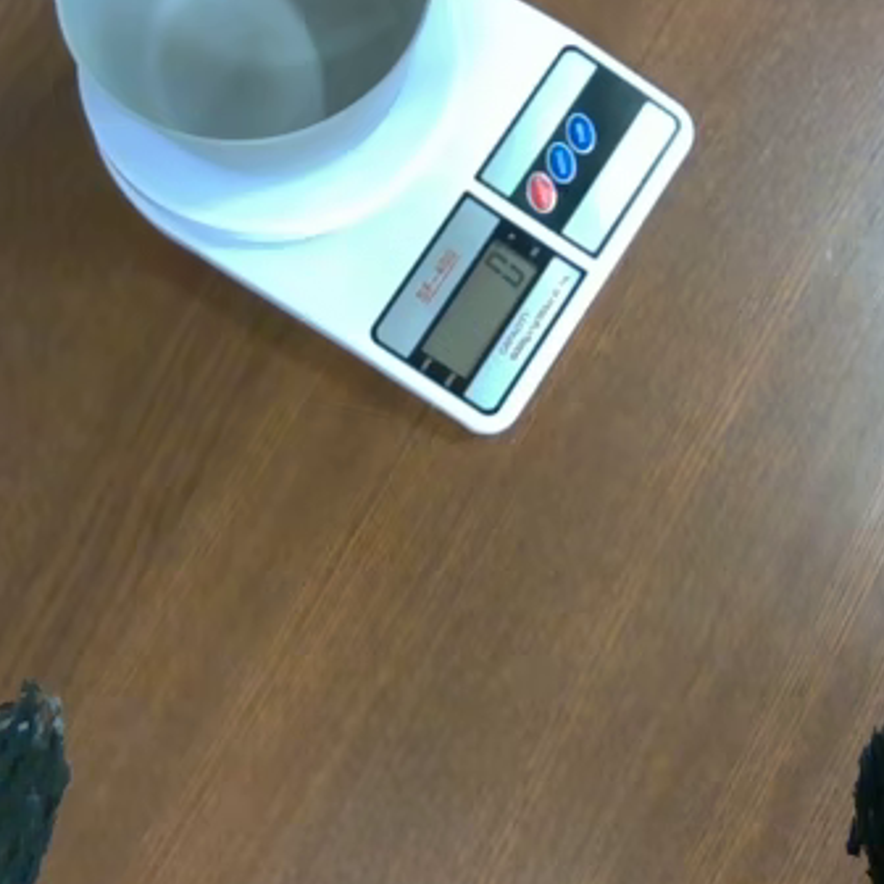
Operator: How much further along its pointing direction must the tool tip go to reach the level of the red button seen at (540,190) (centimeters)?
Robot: 26.8
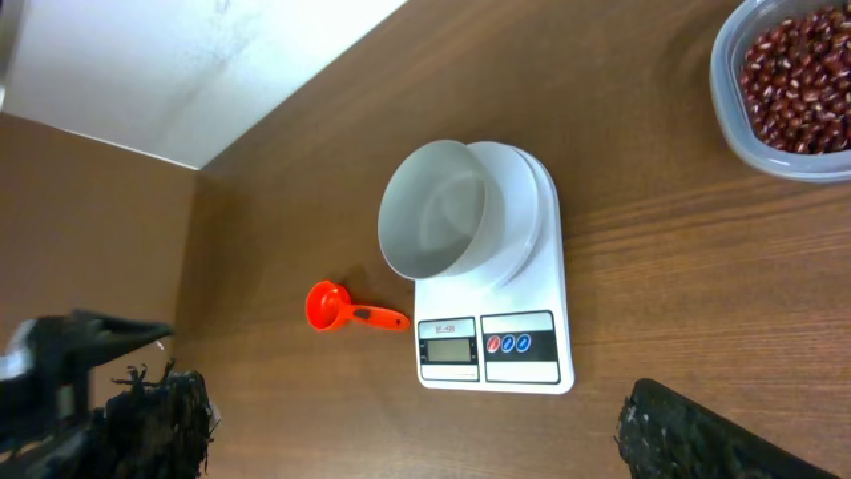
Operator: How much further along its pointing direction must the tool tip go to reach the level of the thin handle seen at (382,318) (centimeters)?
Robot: 32.6
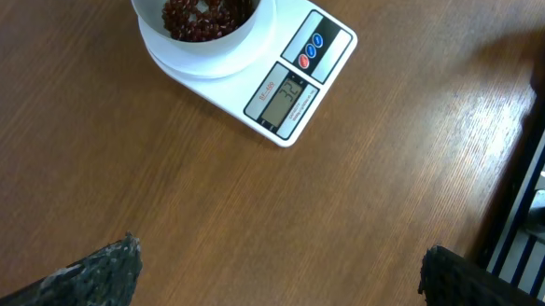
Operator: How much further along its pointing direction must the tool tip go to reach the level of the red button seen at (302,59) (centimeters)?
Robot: 26.9
